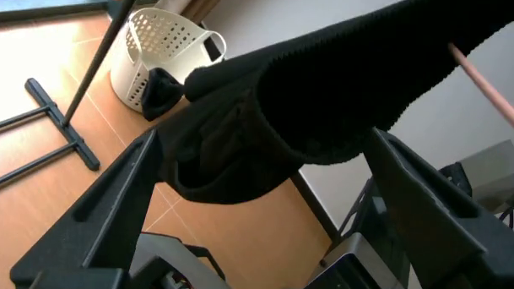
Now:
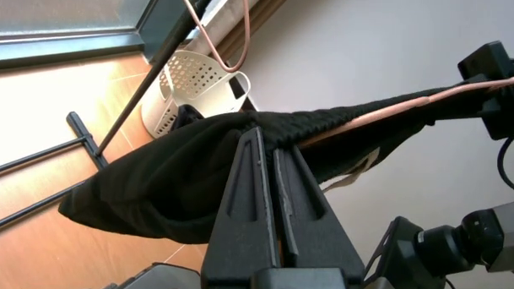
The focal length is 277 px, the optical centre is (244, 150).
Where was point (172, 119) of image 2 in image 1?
[143, 84]
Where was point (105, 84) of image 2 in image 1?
[66, 48]
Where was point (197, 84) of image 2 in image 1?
[170, 47]
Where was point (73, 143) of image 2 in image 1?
[36, 112]
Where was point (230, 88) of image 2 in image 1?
[205, 50]
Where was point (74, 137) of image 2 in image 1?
[36, 106]
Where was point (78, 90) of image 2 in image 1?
[36, 54]
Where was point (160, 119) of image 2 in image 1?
[131, 85]
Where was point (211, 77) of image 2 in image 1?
[184, 38]
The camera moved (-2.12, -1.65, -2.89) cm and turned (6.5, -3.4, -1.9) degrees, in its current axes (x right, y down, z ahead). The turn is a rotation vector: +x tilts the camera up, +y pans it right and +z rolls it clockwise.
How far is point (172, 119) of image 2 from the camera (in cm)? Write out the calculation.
In image 1: (143, 84)
Lens distortion: small
With the camera's turn undone = (143, 84) rotated by (-6.5, 3.4, 1.9) degrees = (165, 115)
Disparity in x = 165 − 172 = -7 px, too small to triangulate
Estimated depth ≈ 113.4 cm
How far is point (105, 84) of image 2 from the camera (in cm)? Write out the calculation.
In image 1: (66, 48)
Lens distortion: small
With the camera's turn undone = (66, 48) rotated by (-6.5, 3.4, 1.9) degrees = (97, 80)
Disparity in x = 97 − 105 = -8 px, too small to triangulate
Estimated depth ≈ 126.7 cm
